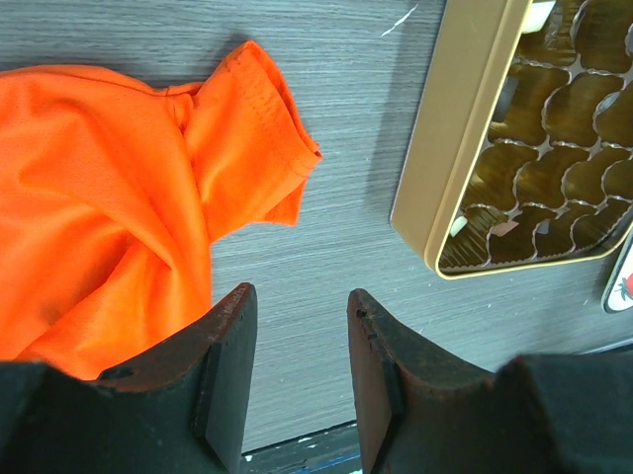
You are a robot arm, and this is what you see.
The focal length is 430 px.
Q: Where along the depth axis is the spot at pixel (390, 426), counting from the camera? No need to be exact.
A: 0.07 meters
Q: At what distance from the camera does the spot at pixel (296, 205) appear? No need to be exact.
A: 0.26 meters
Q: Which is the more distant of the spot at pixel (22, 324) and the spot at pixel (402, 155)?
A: The spot at pixel (402, 155)
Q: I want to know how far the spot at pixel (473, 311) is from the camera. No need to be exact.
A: 0.42 meters
